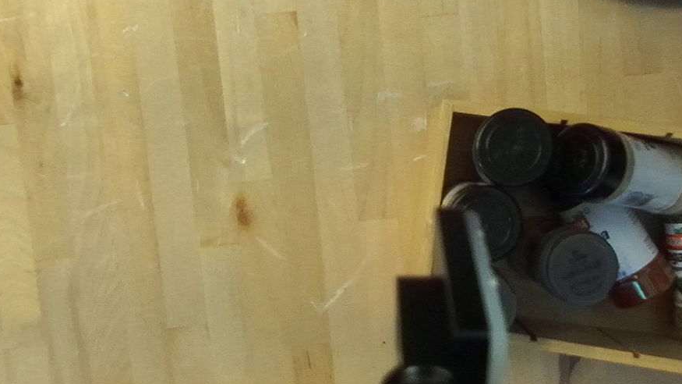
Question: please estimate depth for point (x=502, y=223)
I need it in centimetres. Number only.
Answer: 45.9

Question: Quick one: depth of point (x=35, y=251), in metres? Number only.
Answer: 0.576

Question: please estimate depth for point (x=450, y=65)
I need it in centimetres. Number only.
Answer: 57.4

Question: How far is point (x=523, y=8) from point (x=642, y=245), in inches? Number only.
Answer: 7.2

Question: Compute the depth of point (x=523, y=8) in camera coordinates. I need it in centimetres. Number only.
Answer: 57.3

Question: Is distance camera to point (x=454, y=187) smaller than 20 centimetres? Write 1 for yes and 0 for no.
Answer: 0

